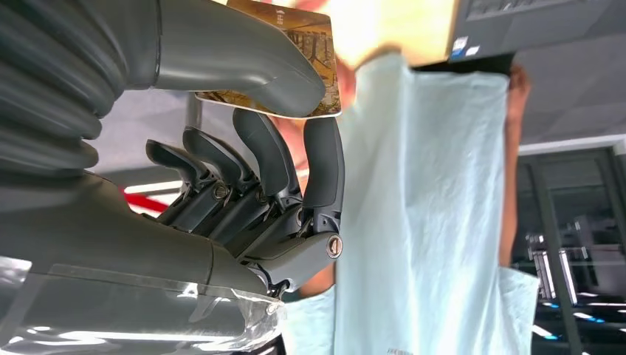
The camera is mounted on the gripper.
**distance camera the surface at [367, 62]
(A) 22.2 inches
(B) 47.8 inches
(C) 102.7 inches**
(A)

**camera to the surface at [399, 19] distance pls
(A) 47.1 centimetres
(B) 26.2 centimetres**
(A)

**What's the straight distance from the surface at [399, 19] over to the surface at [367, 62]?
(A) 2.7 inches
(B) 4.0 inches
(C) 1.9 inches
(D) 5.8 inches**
(B)

